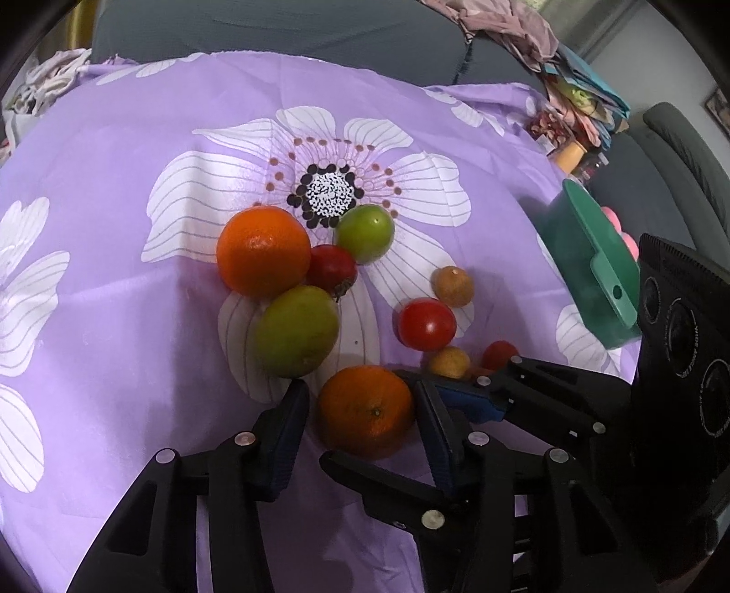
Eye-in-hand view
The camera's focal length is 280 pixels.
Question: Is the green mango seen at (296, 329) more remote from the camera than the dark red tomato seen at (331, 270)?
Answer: no

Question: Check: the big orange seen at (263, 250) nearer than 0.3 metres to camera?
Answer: yes

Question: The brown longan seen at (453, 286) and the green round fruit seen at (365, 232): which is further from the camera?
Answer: brown longan

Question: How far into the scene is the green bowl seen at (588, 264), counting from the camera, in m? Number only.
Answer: 0.174

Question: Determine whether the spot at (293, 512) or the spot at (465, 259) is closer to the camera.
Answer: spot at (293, 512)

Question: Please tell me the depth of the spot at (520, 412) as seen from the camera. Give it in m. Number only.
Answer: 0.110

